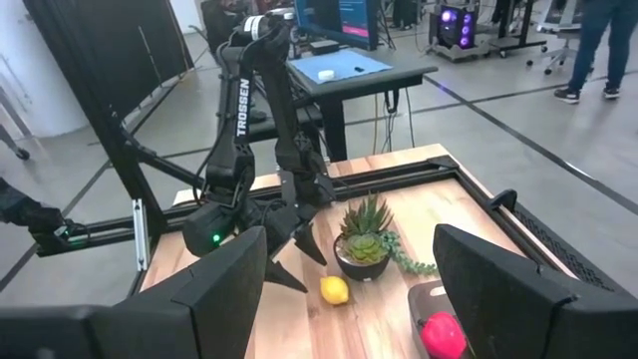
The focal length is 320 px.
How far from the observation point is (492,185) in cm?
216.2

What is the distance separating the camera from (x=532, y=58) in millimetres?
4255

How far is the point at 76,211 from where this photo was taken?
2414 mm

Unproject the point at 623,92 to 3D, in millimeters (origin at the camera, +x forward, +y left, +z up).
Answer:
(3093, -2916, 861)

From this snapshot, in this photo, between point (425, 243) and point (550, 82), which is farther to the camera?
point (550, 82)

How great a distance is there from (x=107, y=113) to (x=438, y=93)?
11.865 feet

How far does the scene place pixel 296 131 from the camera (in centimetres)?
67.2

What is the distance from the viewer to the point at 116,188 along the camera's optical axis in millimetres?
2627

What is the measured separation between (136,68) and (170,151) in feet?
6.320

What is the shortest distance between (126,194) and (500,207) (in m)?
2.663

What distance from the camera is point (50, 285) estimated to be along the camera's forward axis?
185.7 cm

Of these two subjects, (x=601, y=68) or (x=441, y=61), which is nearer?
(x=601, y=68)

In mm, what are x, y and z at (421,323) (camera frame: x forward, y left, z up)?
(447, -140, -196)

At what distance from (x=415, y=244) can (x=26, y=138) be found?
4.702 metres

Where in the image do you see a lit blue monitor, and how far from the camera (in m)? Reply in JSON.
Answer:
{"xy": [344, 15], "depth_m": 0.991}

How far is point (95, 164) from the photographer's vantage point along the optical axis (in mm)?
3087

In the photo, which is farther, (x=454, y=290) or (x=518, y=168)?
(x=518, y=168)

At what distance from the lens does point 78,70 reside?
55.1 cm
